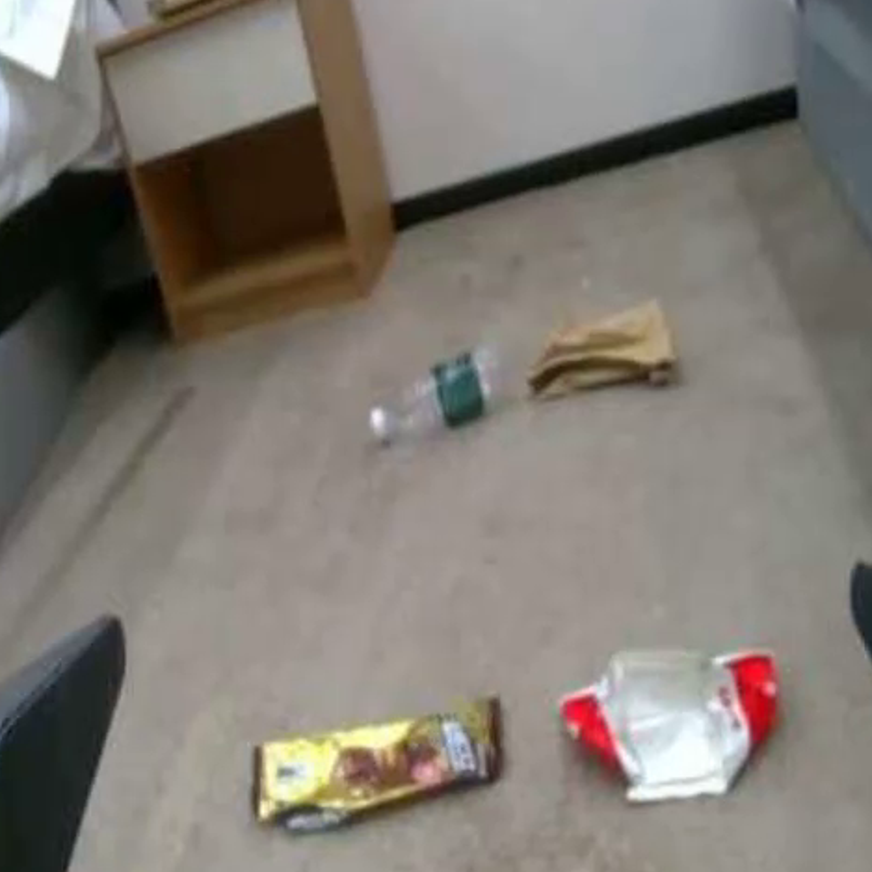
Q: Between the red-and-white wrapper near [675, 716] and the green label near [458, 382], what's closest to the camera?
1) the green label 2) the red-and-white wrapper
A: 2
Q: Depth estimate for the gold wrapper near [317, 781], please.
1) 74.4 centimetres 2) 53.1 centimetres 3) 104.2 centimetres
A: 1
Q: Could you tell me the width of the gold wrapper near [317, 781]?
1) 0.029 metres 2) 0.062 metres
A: 2
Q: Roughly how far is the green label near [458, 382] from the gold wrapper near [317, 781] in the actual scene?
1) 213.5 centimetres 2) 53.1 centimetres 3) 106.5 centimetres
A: 2
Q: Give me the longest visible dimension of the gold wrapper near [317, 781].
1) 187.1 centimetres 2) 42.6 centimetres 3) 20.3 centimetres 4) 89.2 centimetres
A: 3
